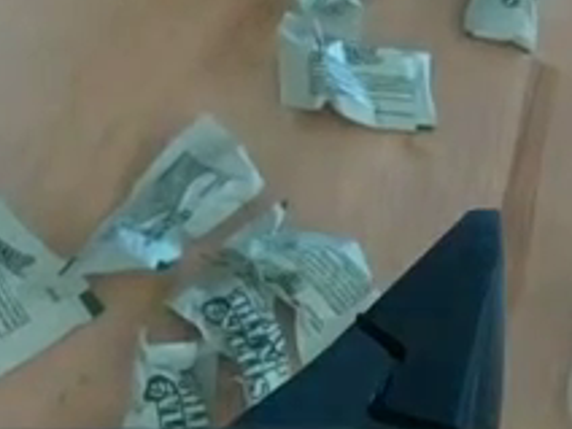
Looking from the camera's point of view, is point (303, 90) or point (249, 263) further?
point (303, 90)

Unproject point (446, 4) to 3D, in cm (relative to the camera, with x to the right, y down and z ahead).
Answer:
(5.5, -7.3, 29.9)

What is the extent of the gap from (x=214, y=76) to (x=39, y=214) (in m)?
0.063

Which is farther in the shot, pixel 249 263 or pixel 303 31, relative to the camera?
pixel 303 31

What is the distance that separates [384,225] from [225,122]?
57 mm

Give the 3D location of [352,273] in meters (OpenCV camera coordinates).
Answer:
(0.019, 0.016, 0.250)

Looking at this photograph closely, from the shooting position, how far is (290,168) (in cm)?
27.2

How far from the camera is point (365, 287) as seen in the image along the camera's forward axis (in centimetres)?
25.3

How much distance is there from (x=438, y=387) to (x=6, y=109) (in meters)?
0.223

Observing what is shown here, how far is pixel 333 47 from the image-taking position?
0.891 feet

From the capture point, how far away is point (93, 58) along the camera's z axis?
0.275 metres

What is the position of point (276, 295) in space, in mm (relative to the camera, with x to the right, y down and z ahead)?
(-1, 21, 247)

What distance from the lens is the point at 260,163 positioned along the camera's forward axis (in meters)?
0.271

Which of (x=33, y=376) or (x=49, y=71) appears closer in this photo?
(x=33, y=376)

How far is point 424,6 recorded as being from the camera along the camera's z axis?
297mm

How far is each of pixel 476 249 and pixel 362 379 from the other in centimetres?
3.0

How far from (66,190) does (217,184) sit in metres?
0.041

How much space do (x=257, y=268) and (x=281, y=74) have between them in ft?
0.213

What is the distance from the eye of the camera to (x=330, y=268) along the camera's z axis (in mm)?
248

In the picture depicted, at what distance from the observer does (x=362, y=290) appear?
25.2 cm

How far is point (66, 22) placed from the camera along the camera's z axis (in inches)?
10.94
